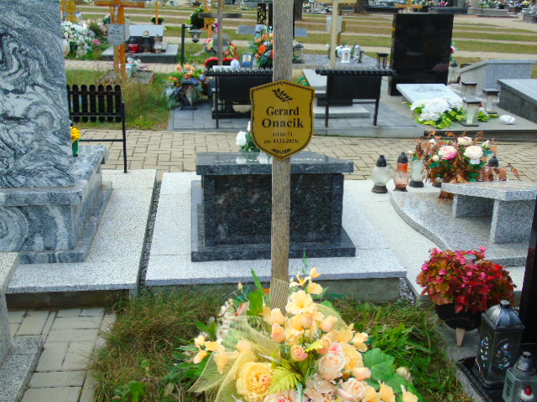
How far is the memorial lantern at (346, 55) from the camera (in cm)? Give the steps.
Endpoints: (346, 46), (345, 63)
True size ≈ 27.5 cm
Size in pixels = √((346 - 345)² + (63 - 46)²) = 17 px
Focal length ≈ 620 px
Distance = focal length × true size / size in pixels = 620 × 27.5 / 17 = 1002.9 cm
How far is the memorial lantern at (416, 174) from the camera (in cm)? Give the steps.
Endpoints: (416, 157), (415, 188)
True size ≈ 22.2 cm
Size in pixels = √((416 - 415)² + (188 - 157)²) = 31 px
Distance = focal length × true size / size in pixels = 620 × 22.2 / 31 = 444.0 cm
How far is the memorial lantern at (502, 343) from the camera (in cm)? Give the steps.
Endpoints: (505, 300), (492, 386)
True size ≈ 32.4 cm
Size in pixels = √((505 - 492)² + (386 - 300)²) = 87 px
Distance = focal length × true size / size in pixels = 620 × 32.4 / 87 = 230.9 cm
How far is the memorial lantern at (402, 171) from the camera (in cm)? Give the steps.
Endpoints: (401, 152), (401, 191)
True size ≈ 27.9 cm
Size in pixels = 191 - 152 = 39 px
Distance = focal length × true size / size in pixels = 620 × 27.9 / 39 = 443.5 cm
